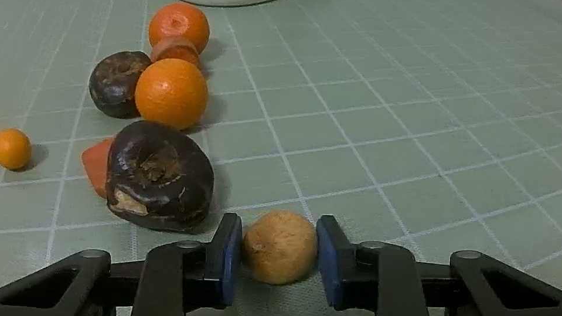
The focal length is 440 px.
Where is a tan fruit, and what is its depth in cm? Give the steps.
Location: (278, 246)
Edge pixels: (280, 210), (280, 284)
Size in pixels = 284 - 210 = 74 px
Physical size ≈ 2.4 cm
Depth = focal length · physical size / size in pixels = 440 · 2.4 / 74 = 14.3 cm
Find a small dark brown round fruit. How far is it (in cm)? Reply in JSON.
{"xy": [112, 82], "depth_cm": 22.6}
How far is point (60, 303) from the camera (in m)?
0.071
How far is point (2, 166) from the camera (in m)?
0.192
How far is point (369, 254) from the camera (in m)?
0.102
